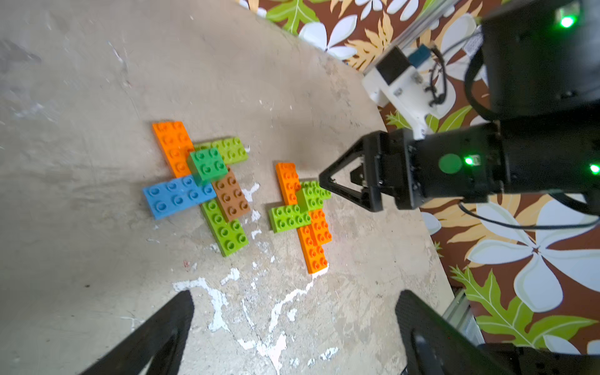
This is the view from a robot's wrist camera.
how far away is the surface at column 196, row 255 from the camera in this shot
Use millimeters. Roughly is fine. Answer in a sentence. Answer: The depth of the surface at column 196, row 255 is 228 mm.
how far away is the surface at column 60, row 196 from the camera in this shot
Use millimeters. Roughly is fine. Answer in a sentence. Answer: The depth of the surface at column 60, row 196 is 181 mm.
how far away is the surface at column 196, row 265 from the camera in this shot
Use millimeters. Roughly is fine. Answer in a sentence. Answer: The depth of the surface at column 196, row 265 is 225 mm.
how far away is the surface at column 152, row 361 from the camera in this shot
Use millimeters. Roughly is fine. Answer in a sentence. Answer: The depth of the surface at column 152, row 361 is 78 mm.
